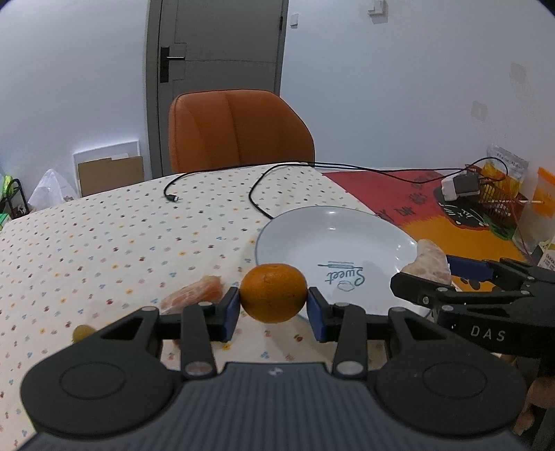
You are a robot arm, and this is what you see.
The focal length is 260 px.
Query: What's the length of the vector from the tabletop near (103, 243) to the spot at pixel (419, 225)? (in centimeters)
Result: approx. 52.0 centimeters
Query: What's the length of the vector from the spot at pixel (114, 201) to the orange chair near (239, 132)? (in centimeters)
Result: approx. 41.8 centimeters
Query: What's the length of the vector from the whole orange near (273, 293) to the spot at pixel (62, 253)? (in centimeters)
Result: approx. 33.1 centimeters
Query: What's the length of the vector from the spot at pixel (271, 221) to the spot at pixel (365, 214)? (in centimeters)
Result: approx. 13.7 centimeters
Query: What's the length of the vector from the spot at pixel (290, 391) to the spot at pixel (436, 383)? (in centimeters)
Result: approx. 3.7 centimeters
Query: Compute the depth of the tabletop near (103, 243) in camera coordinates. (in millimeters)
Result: approx. 304 millimeters
